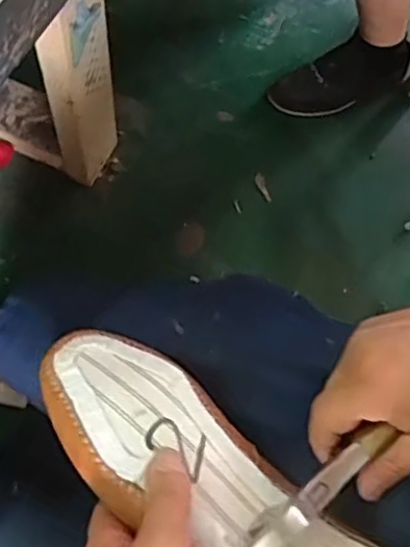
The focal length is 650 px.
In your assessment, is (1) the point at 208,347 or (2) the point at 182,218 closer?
(1) the point at 208,347

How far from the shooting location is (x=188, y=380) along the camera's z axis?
0.440m

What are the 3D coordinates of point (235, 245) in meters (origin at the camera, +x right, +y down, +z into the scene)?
(0.049, -0.048, 1.070)

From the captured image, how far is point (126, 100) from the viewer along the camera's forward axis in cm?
112.6

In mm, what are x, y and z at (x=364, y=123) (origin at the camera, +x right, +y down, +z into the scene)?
(288, -270, 1150)

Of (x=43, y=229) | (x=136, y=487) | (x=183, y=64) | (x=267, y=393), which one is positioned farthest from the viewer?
(x=183, y=64)

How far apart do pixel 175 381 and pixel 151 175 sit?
69.8cm

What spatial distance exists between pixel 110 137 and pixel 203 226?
0.688 ft

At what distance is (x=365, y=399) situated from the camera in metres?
0.381

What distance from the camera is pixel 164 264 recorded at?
105.1 centimetres

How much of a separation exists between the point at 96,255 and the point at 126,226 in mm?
70

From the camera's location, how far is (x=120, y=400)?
1.389ft

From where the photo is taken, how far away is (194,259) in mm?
1060

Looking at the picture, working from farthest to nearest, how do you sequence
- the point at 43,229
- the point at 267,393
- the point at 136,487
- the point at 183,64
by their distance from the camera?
1. the point at 183,64
2. the point at 43,229
3. the point at 267,393
4. the point at 136,487

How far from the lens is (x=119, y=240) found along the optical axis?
3.453 feet

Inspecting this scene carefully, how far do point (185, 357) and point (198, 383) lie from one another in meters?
0.024

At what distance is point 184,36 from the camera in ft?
3.932

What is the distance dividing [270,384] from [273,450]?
3.9 centimetres

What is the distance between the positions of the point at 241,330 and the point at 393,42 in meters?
0.796

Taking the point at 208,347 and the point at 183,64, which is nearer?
the point at 208,347

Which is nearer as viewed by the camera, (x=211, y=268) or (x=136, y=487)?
(x=136, y=487)

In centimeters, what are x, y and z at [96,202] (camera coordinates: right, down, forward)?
(-18.0, -11.9, 106.7)

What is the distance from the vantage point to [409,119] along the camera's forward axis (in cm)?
116.0
